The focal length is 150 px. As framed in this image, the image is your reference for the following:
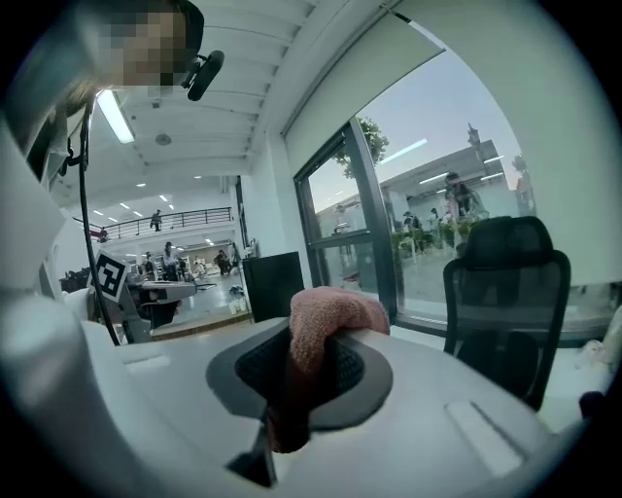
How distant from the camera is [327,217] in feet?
4.744

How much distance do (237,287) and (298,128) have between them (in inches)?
134.68

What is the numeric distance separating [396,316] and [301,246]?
1183 millimetres

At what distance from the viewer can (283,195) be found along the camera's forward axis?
5.385 ft

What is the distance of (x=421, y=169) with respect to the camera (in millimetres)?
633

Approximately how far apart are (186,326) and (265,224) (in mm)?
2059

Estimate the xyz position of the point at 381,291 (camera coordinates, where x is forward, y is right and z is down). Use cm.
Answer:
(95.1, 51.7, 32.3)

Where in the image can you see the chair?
(504, 291)

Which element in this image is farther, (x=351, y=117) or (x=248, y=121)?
(x=248, y=121)

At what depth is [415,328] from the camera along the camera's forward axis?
75.9cm

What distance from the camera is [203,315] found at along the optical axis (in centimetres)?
207.2

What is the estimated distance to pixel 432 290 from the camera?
0.720 m

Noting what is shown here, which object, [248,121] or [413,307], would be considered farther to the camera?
[248,121]

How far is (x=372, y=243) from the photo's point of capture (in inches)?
38.11

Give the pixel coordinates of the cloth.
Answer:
(326, 314)

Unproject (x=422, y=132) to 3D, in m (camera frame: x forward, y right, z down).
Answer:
(0.548, 0.609, -0.603)

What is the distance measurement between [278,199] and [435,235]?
4.880 ft

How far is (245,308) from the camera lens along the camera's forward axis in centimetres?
228.3
